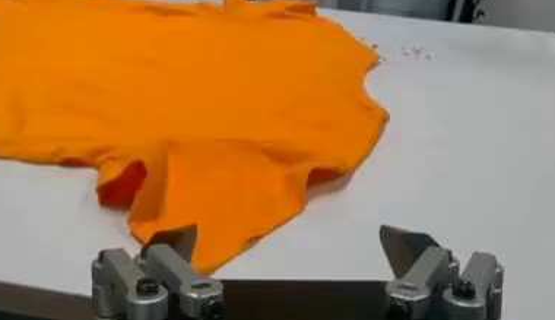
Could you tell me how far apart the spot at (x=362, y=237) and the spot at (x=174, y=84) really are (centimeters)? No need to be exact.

26 cm.

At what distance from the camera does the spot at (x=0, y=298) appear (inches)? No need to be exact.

11 in.

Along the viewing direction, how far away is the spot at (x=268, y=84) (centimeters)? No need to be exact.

50 cm.

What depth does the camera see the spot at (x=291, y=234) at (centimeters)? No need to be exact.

32 cm.

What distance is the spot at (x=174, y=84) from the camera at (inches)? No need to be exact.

19 in.

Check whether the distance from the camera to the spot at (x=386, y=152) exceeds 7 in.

Yes.

